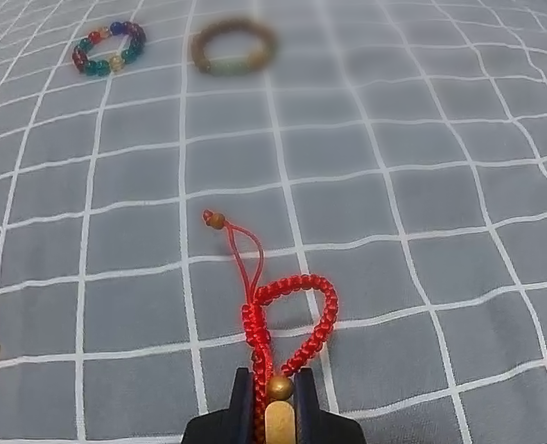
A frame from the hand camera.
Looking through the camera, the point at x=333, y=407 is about 14.4 cm away.
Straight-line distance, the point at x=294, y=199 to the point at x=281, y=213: 1.0 cm.
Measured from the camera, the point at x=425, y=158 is 21.2 cm away.
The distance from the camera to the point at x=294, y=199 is 19.8 cm.
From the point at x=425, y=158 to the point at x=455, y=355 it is 10.5 cm.
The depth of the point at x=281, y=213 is 19.4 cm.
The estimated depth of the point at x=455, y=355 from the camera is 15.4 cm.
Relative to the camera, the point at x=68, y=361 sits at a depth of 15.4 cm.
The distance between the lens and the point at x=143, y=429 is 13.7 cm.
